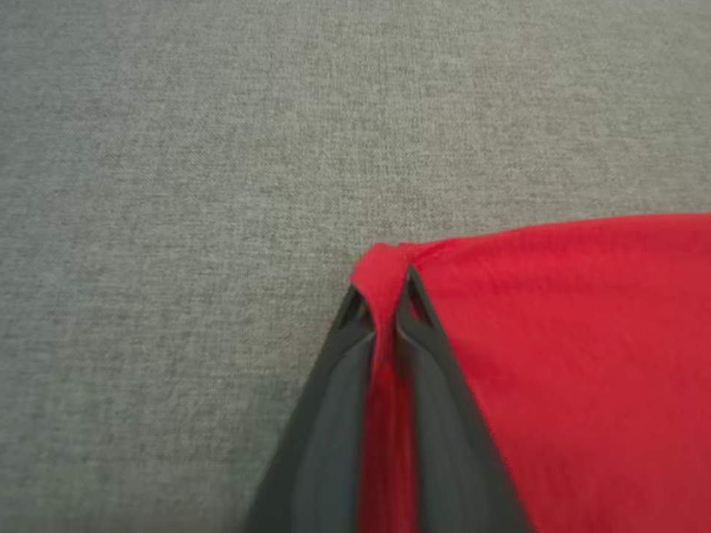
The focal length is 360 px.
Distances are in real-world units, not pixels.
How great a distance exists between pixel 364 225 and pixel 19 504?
99mm

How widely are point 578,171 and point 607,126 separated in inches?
0.88

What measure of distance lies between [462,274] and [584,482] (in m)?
0.054

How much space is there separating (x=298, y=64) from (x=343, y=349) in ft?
0.312

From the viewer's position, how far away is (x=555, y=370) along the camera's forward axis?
8.4 cm

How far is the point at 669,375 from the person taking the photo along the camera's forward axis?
84 mm

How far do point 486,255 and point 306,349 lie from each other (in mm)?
52

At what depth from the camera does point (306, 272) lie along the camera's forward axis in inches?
3.65

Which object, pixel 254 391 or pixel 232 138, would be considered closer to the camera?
pixel 254 391

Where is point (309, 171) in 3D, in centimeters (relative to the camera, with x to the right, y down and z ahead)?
(-1.3, -2.7, 10.3)

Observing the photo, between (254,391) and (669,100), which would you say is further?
(669,100)

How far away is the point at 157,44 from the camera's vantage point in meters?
0.121

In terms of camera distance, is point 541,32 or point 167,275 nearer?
point 167,275

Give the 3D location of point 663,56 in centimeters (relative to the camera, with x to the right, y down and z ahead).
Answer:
(11.5, -7.9, 12.1)

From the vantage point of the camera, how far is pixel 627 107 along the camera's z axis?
0.112m

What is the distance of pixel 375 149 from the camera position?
10.5 centimetres

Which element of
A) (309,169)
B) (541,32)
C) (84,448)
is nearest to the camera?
(84,448)

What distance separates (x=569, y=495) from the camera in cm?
7.7

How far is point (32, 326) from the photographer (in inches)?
3.49

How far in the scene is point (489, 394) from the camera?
8.3 cm

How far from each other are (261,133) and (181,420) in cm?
7.9

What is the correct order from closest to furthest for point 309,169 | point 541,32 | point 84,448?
1. point 84,448
2. point 309,169
3. point 541,32

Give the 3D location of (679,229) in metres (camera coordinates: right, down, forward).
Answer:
(0.093, -0.011, 0.096)
